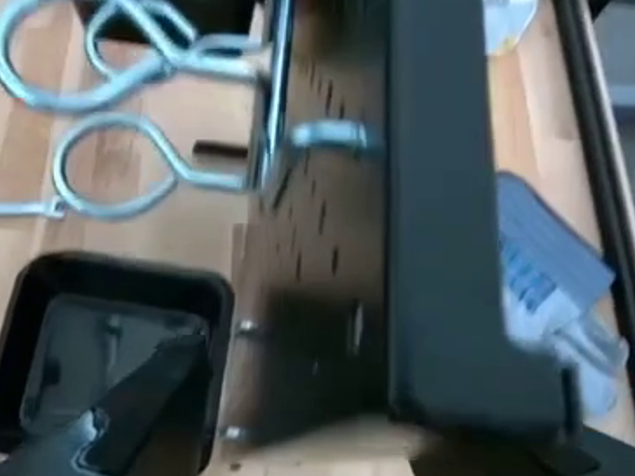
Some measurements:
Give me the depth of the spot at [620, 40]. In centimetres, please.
181.1 cm
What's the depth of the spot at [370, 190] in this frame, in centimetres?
7.2 cm
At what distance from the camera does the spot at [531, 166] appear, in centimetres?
62.3 cm
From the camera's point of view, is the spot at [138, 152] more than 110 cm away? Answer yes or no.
no
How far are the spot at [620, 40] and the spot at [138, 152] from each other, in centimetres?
174.1 cm
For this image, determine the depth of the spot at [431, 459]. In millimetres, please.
87 mm
